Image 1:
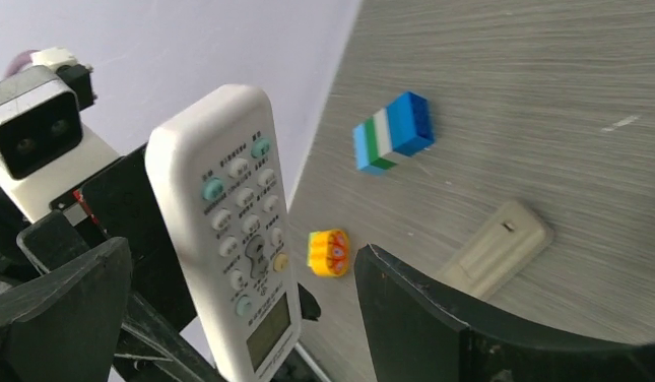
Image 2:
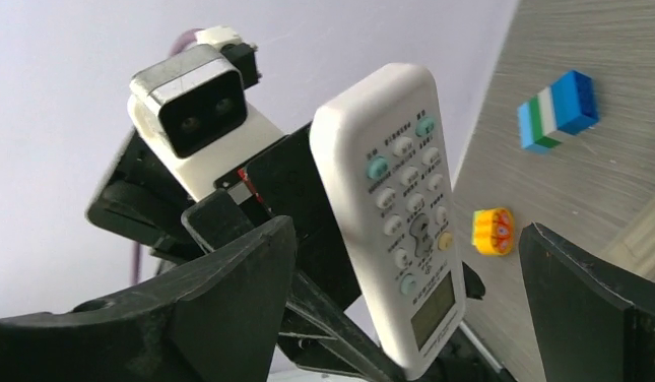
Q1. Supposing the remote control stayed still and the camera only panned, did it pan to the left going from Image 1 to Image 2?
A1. yes

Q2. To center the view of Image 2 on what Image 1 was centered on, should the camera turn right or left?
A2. right

